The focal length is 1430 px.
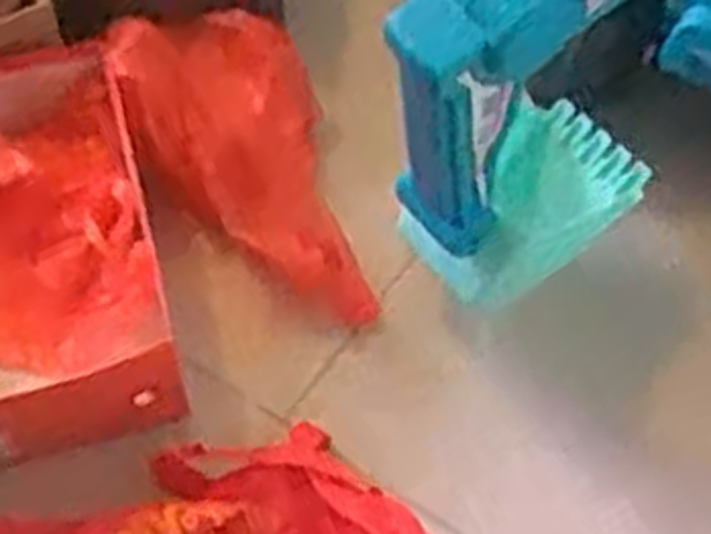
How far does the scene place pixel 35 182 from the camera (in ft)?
3.57

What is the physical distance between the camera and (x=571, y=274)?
1.15m

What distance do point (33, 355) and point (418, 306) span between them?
0.30 meters

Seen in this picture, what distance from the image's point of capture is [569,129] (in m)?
1.11

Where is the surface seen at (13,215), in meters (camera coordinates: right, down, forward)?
(-0.264, -0.040, 1.088)

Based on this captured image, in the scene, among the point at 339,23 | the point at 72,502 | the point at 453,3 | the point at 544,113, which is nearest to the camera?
the point at 453,3

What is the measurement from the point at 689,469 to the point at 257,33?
0.49 meters

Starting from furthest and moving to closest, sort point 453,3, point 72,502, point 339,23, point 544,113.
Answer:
point 339,23 > point 544,113 > point 72,502 > point 453,3

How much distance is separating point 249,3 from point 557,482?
47.5cm

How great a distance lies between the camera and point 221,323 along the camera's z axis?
1110mm

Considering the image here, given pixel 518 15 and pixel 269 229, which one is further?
pixel 269 229

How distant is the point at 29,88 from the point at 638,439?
53.7 cm

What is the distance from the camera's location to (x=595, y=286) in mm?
1150

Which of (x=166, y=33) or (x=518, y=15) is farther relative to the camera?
(x=166, y=33)

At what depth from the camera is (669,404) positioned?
1.08m

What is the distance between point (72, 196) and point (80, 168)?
2.4 centimetres

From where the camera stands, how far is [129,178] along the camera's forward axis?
108.3 centimetres

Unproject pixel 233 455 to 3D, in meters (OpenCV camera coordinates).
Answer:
(-0.087, 0.133, 1.006)

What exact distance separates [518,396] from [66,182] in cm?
38.2

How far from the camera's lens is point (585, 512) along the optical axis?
3.408 ft

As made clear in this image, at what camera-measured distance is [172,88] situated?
3.635 ft

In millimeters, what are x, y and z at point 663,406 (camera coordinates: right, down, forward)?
(226, 103, 1080)

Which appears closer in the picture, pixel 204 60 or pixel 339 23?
pixel 204 60
